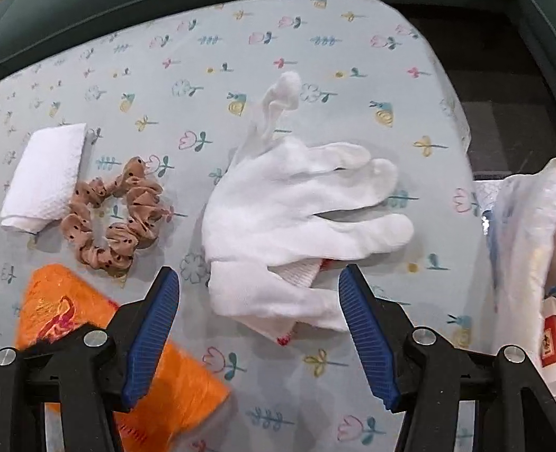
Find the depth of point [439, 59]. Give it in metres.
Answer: 0.718
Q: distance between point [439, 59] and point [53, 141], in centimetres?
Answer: 88.1
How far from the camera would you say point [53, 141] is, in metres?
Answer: 0.210
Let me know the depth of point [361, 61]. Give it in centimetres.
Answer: 20.8
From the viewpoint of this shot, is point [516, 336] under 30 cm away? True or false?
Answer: true
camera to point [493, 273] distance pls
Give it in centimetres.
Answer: 15.0
